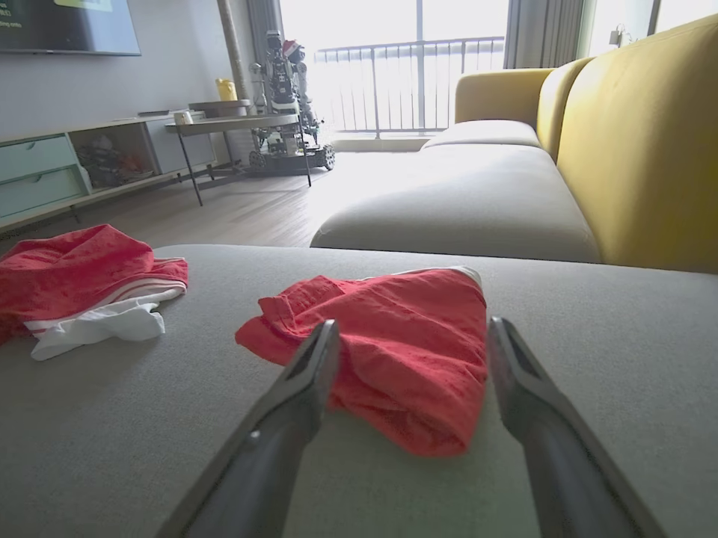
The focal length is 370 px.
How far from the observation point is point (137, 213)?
7.975 feet

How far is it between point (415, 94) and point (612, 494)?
13.104 ft

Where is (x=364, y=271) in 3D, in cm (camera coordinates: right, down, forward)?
(0.8, 0.4, 46.2)

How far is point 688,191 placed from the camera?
0.460 meters

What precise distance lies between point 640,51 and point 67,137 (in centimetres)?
249.2

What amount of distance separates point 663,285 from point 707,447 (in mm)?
222

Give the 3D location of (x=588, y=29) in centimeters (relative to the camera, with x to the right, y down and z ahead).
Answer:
(158.5, -166.7, 237.0)

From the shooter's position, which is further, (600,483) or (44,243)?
(44,243)

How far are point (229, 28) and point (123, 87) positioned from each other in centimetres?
104.0

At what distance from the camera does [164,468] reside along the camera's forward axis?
0.255 meters

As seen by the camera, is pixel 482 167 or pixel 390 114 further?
pixel 390 114

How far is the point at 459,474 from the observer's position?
8.42 inches

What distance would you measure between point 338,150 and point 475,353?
12.712ft

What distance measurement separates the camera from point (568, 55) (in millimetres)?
2869

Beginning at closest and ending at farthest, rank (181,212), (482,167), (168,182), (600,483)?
1. (600,483)
2. (482,167)
3. (181,212)
4. (168,182)

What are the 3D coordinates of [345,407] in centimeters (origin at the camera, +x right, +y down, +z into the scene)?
(-0.9, 9.8, 26.7)

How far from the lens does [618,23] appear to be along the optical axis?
5.474 feet

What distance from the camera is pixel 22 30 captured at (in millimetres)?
2058

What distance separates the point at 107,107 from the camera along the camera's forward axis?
2.609 metres

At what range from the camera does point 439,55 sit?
3393 millimetres

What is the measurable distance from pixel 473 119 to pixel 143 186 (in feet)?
8.387

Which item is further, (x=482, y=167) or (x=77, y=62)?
(x=77, y=62)

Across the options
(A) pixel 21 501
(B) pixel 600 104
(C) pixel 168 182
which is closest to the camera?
(A) pixel 21 501
